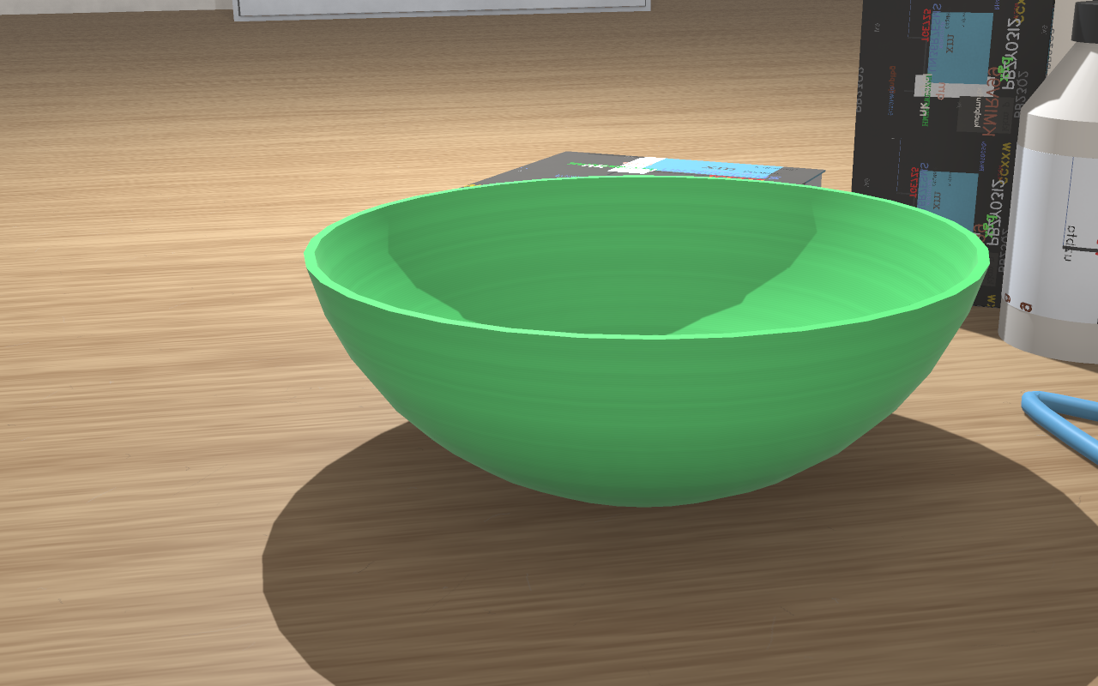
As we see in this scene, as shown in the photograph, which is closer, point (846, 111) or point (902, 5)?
point (902, 5)

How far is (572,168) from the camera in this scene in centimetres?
70.2

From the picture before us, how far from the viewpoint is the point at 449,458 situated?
378mm

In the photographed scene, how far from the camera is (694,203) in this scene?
0.449 m

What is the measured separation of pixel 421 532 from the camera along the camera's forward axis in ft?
1.087

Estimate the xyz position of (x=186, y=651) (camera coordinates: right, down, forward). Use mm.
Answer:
(-80, 68, 278)

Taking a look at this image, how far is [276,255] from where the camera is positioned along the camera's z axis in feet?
2.033

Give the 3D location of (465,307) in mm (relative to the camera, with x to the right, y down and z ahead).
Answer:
(-28, -12, 425)

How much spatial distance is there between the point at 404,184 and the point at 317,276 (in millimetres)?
473

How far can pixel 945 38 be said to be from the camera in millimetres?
493

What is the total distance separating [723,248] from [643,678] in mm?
212

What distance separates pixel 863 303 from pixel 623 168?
0.315m

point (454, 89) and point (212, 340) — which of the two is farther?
point (454, 89)

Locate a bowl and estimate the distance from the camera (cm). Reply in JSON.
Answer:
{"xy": [645, 282], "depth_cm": 44.7}

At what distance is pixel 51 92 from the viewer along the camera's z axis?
1.300 meters

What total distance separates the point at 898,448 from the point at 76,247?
17.51 inches

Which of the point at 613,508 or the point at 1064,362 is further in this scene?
the point at 1064,362

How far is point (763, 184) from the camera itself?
0.439 meters
